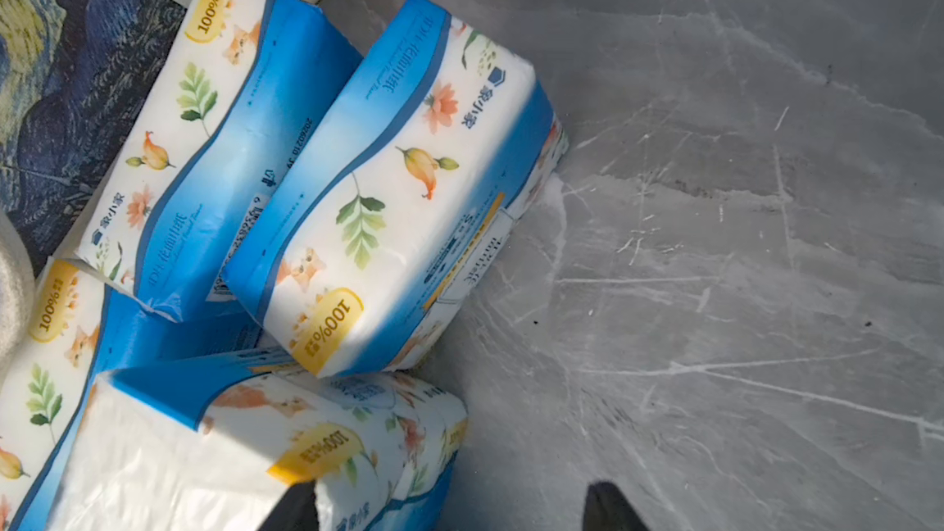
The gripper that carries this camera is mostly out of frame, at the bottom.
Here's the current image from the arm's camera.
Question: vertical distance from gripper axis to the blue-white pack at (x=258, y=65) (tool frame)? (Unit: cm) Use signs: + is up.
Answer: 3.3

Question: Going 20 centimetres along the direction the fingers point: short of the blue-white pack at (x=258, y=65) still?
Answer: no

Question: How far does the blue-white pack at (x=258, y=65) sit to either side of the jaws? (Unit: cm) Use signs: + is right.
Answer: -8.1

